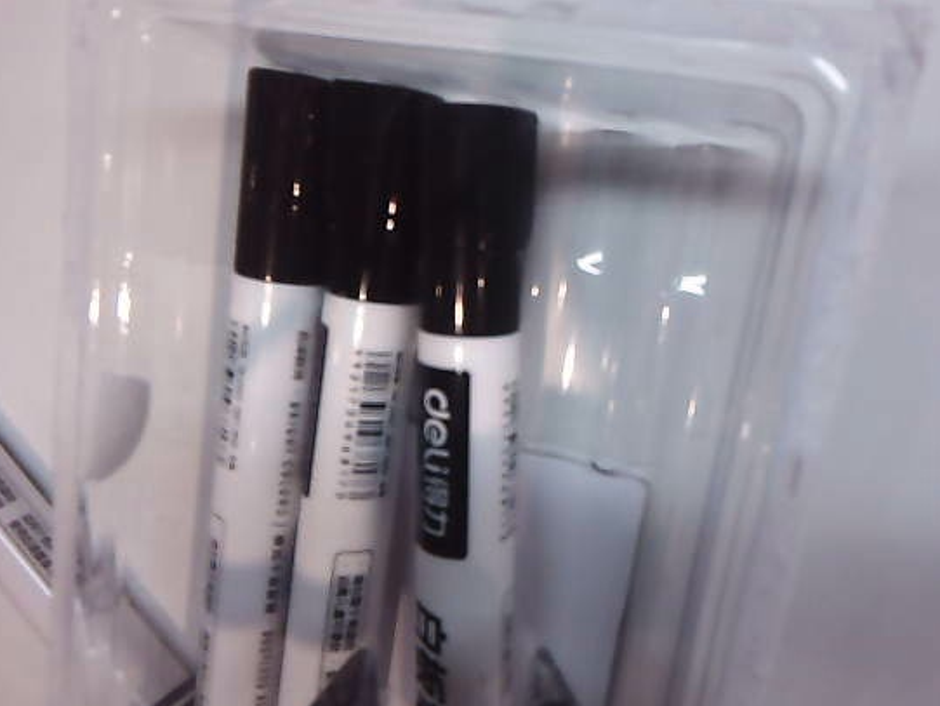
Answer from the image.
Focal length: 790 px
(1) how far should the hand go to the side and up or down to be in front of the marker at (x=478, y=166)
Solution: Right 0.2 cm; up 4.7 cm.
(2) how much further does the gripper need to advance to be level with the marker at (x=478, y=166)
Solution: 3.8 cm.
